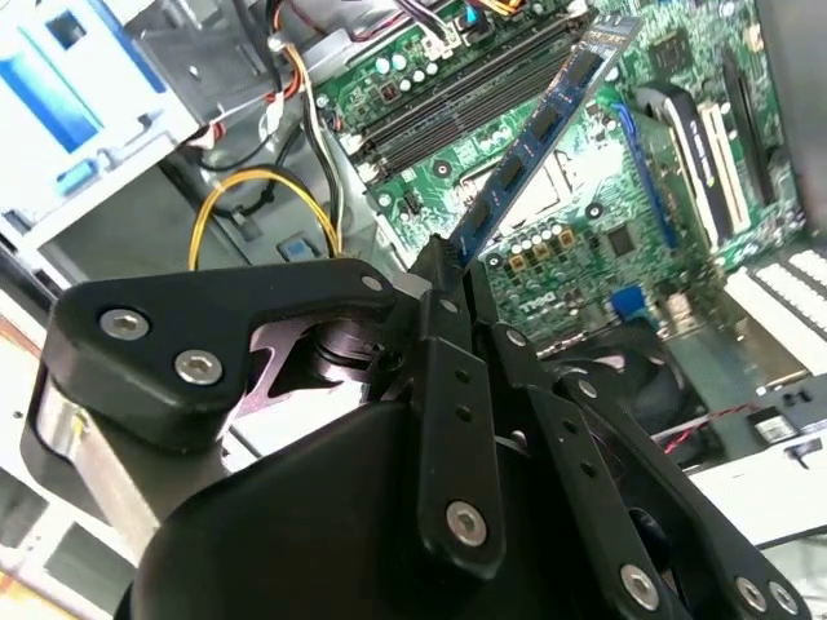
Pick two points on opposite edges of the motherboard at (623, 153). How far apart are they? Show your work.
True size ≈ 25.6 cm
Edges: (377, 208), (779, 119)
Apparent size = sqrt((779 - 377)^2 + (208 - 119)^2) = 412 px
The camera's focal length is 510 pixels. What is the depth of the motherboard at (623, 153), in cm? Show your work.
Distance from the camera = focal length * true size / apparent size = 510 * 25.6 / 412 = 31.7 cm
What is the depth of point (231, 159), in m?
0.342
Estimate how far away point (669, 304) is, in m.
0.348
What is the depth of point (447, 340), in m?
0.107
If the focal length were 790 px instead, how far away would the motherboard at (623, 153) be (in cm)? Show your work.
Distance from the camera = focal length * true size / apparent size = 790 * 25.6 / 412 = 49.1 cm
